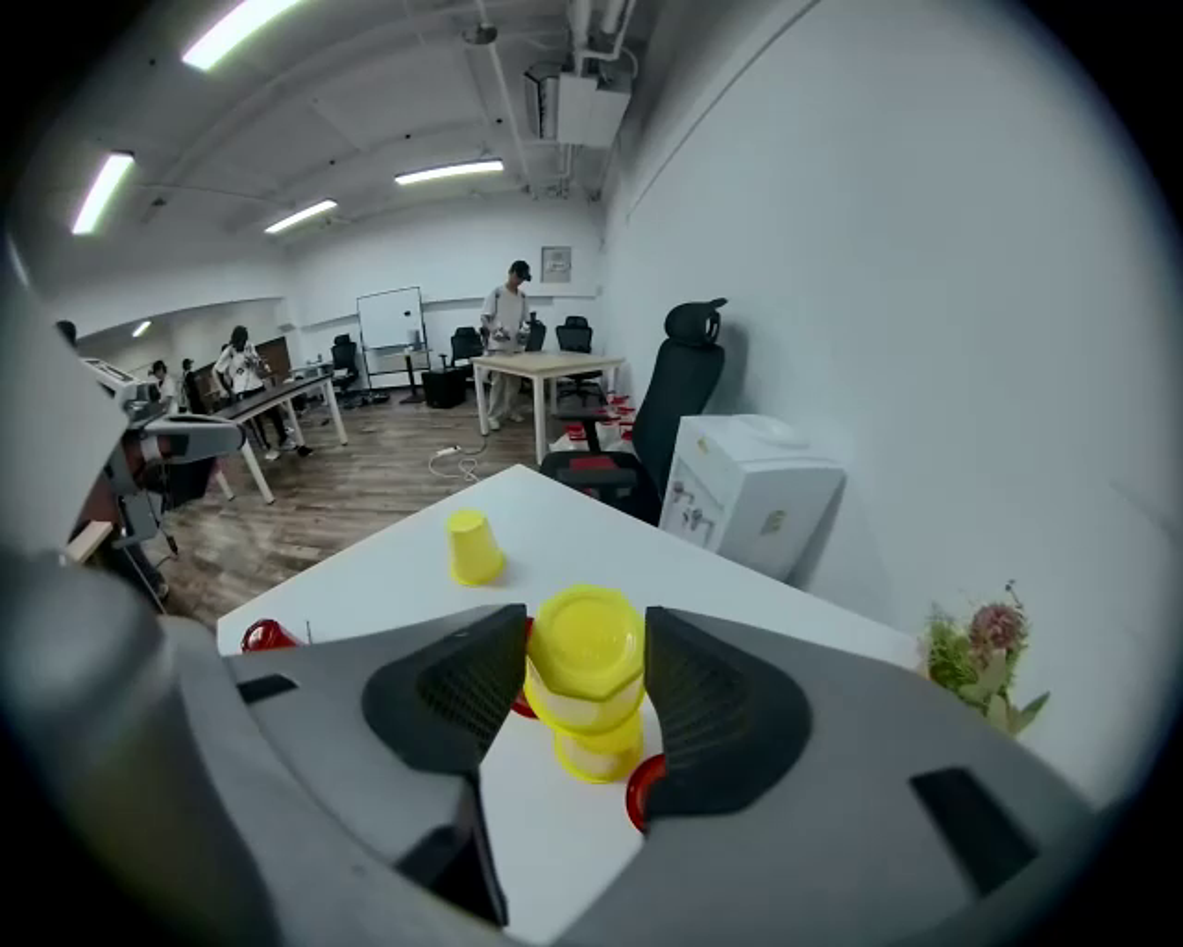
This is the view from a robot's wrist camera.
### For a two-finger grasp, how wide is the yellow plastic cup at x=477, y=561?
Just about 5.4 centimeters.

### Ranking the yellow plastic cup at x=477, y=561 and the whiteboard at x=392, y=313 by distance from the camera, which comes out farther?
The whiteboard is farther.

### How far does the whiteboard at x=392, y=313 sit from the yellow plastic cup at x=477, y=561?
roughly 522.7 centimeters

